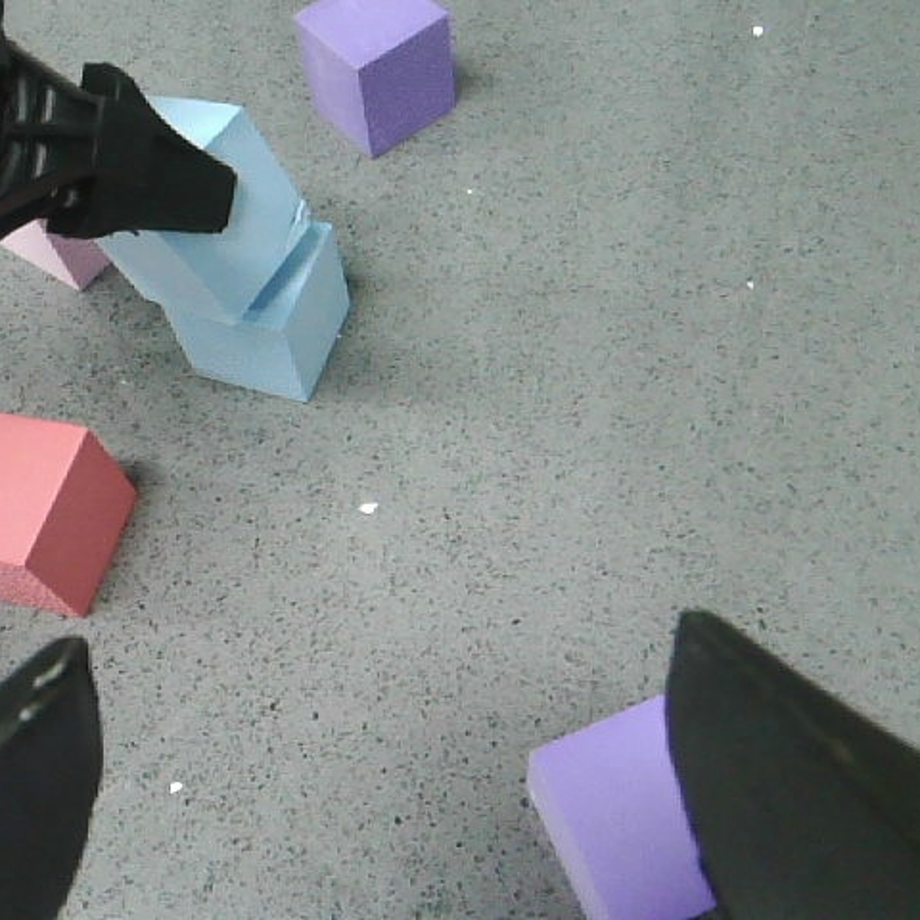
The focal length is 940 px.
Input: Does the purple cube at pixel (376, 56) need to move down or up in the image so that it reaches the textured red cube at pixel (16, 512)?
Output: down
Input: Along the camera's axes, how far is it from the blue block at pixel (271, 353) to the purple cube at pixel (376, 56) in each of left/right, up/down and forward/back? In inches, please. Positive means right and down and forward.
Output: (1.8, -6.1, 2.3)
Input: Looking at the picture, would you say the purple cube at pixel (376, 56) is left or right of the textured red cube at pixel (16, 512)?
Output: right
